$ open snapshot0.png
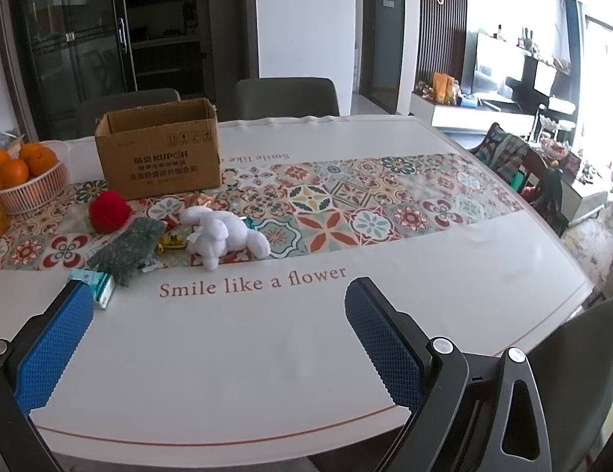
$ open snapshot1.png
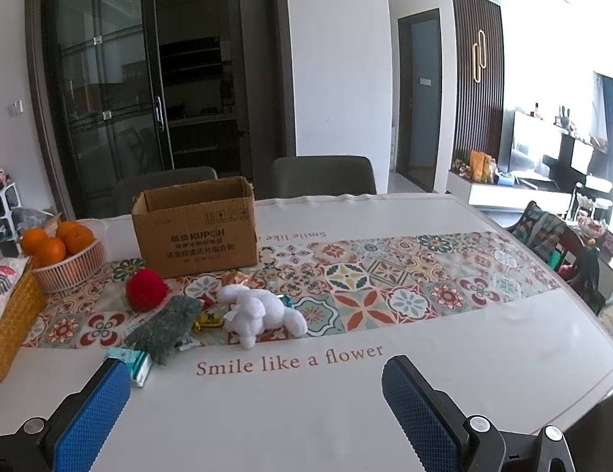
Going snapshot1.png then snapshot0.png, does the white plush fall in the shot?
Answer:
no
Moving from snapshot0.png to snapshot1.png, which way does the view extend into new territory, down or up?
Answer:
up
